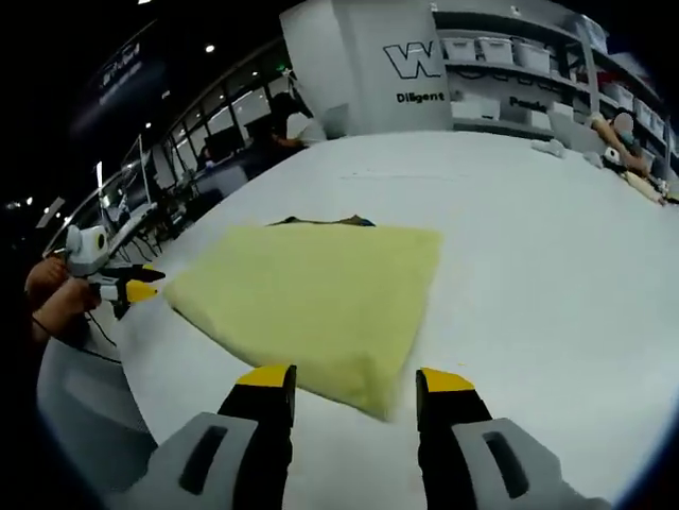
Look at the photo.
Input: how far apart the point at column 297, row 97 and the point at column 358, row 141
A: 331.7 cm
B: 190.2 cm
C: 578.5 cm
D: 1009.0 cm
Output: B
Input: how far apart the point at column 388, row 242 and the point at column 438, row 129
A: 119.6 cm
B: 56.7 cm
C: 26.9 cm
D: 251.9 cm
Output: D
Input: how far apart the point at column 347, row 294 and the point at column 221, row 396
A: 9.0 cm
B: 2.7 cm
C: 4.9 cm
D: 16.2 cm
Output: D
Input: I'd like the distance from the camera to the point at column 388, row 242.
A: 26.3 cm
B: 15.5 cm
C: 9.1 cm
Output: A
Input: The point at column 413, row 402 vs the point at column 347, row 294, which is nearer the lens?
A: the point at column 413, row 402
B: the point at column 347, row 294
Output: A
Input: Hey, which is nearer the camera, the point at column 358, row 141 or the point at column 297, row 97?
A: the point at column 297, row 97
B: the point at column 358, row 141
Output: B
Input: Is the point at column 438, row 129 located more distant from the camera compared to the point at column 221, row 396?
A: No
B: Yes
Output: B
